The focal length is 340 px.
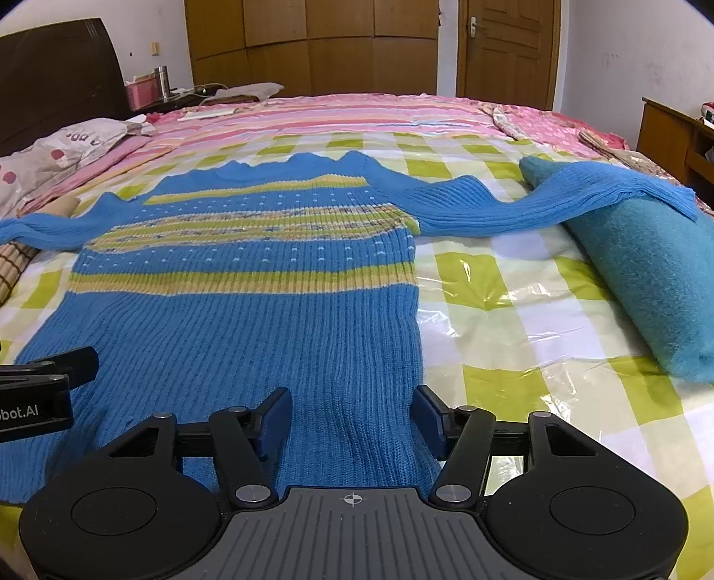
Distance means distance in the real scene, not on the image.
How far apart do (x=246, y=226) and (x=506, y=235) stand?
241 millimetres

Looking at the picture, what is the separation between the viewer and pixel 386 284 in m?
0.23

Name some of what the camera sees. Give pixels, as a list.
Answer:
- teal fuzzy cushion (651, 273)

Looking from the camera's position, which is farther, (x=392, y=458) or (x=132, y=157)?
(x=132, y=157)

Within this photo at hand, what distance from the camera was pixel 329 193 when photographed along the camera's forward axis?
344 millimetres

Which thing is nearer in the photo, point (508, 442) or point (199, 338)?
point (508, 442)

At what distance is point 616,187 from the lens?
0.23 meters

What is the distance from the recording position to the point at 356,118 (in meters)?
0.74

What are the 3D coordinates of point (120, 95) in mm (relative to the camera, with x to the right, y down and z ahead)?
(-1076, -913, 1101)

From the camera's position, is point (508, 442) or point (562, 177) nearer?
point (508, 442)

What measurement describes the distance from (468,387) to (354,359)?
2.62 inches

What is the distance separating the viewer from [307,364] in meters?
0.19

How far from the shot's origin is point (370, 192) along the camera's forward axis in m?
0.34

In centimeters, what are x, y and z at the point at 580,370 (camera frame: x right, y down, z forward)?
(14.1, 4.9, 17.9)

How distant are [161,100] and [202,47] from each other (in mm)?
905

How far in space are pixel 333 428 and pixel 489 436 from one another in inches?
3.72

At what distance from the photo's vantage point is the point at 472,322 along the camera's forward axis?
216mm

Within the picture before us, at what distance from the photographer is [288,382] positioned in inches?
6.95
